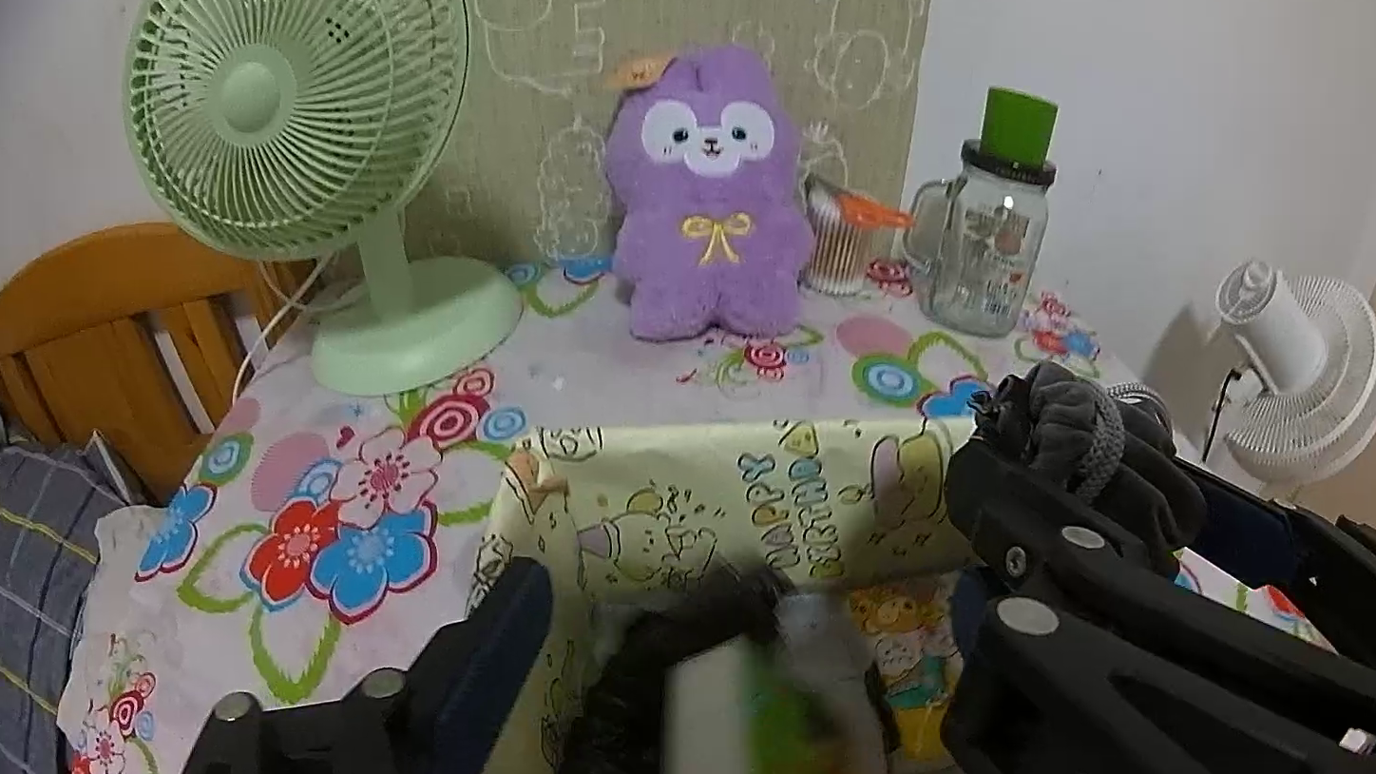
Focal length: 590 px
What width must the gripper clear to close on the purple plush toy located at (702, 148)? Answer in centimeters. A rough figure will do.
The true width of the purple plush toy located at (702, 148) is 12 cm.
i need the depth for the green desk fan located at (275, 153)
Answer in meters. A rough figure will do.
The range from the camera to the green desk fan located at (275, 153) is 0.19 m.
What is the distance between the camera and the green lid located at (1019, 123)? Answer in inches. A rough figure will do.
Seen from the camera, the green lid located at (1019, 123) lies at a depth of 13 in.
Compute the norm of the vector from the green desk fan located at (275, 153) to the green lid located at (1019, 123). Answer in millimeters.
The distance of the green desk fan located at (275, 153) from the green lid located at (1019, 123) is about 440 mm.
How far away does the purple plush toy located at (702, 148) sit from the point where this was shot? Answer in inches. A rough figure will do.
In camera coordinates, the purple plush toy located at (702, 148) has a depth of 14 in.
